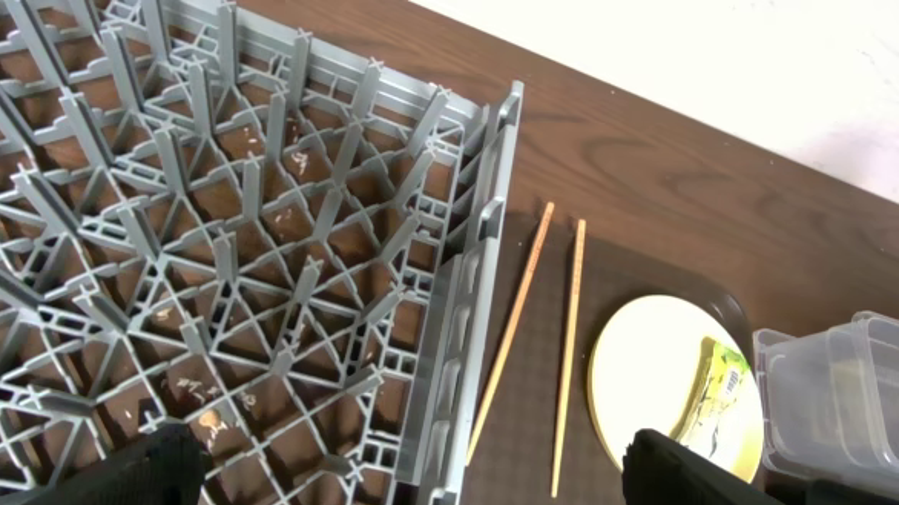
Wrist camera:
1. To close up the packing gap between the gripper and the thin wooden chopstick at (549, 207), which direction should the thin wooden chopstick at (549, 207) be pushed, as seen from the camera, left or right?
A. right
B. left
B
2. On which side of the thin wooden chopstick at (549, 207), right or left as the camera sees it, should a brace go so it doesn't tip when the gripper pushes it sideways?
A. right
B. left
A
